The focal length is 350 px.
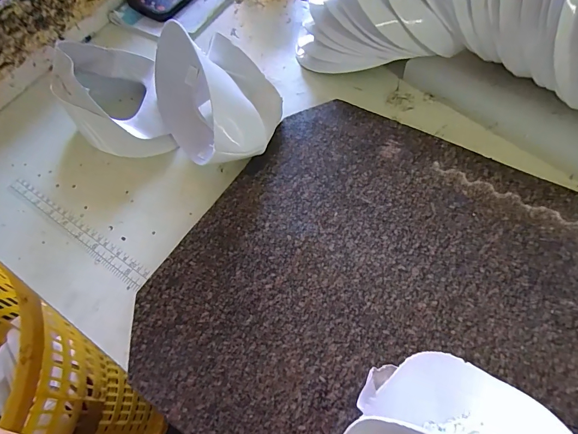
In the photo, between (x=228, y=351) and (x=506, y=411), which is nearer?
(x=506, y=411)

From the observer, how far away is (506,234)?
0.301 meters

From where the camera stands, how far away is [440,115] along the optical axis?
39.0 cm

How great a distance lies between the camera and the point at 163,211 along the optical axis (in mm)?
371

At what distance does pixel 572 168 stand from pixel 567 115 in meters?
0.052

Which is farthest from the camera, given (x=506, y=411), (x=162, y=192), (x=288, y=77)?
(x=288, y=77)

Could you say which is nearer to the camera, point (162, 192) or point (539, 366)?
point (539, 366)

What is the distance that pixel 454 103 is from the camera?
0.391 metres

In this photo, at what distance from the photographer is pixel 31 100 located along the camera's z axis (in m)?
0.506

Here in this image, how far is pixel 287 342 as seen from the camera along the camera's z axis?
27.9cm

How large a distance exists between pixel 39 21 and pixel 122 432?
837 millimetres

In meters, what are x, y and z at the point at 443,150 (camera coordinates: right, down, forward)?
(0.153, -0.066, 0.349)

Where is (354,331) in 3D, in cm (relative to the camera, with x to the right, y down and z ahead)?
(5.2, 9.1, 27.8)

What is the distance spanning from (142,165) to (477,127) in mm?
371

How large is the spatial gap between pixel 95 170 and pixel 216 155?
0.171 m

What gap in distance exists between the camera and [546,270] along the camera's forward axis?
284 mm

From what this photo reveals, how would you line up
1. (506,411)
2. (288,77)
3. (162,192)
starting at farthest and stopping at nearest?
(288,77), (162,192), (506,411)

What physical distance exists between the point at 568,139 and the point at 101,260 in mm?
474

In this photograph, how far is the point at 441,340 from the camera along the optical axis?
0.878ft

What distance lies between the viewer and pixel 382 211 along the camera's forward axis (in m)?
0.325

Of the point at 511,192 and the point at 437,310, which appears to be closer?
the point at 437,310

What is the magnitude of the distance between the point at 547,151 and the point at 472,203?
0.109 meters

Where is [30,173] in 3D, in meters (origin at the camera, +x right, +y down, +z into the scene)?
(-0.310, -0.053, 0.421)
